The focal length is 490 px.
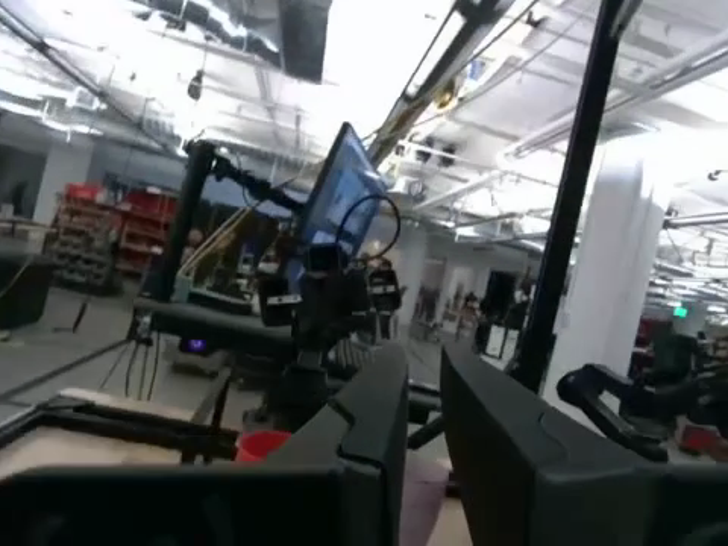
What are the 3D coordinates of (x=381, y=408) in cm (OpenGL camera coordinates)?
(0.3, -2.0, -7.2)

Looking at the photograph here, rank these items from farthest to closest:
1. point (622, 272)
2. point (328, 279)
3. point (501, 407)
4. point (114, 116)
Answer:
1. point (114, 116)
2. point (622, 272)
3. point (328, 279)
4. point (501, 407)

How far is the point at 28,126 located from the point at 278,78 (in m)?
2.479

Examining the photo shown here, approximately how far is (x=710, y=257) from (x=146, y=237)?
566.6cm

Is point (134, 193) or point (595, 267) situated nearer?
point (595, 267)

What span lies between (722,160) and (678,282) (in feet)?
4.375

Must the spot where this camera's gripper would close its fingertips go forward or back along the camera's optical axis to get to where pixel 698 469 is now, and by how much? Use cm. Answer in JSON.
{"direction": "back", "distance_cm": 7.5}

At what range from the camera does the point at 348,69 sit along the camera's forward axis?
13.737ft

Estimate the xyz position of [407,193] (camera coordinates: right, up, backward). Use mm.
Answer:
(473, 865, -5346)

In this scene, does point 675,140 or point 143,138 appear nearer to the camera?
point 675,140

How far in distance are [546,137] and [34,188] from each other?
4.913 m

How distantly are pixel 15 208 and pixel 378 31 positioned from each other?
382.3 cm

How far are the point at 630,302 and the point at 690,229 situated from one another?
5.442ft

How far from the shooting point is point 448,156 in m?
5.238

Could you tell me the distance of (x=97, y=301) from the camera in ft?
16.419

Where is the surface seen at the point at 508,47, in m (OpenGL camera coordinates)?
(1.101, 1.711, -3.692)

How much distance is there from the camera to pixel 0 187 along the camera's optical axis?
4749 millimetres

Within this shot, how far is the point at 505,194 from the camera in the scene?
5184 millimetres

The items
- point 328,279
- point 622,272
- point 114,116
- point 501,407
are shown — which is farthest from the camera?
point 114,116

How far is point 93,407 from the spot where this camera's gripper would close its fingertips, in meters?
0.985

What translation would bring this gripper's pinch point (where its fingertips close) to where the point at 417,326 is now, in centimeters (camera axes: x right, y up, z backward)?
(55.7, -54.9, -506.6)

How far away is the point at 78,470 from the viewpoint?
3.5 cm

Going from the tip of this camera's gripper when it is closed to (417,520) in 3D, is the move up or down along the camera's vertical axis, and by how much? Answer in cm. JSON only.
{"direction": "down", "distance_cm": 22.2}

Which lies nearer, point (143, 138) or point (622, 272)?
point (622, 272)

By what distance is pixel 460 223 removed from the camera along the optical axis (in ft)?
17.289

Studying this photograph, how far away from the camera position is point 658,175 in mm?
3899

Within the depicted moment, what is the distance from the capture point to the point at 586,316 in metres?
3.963
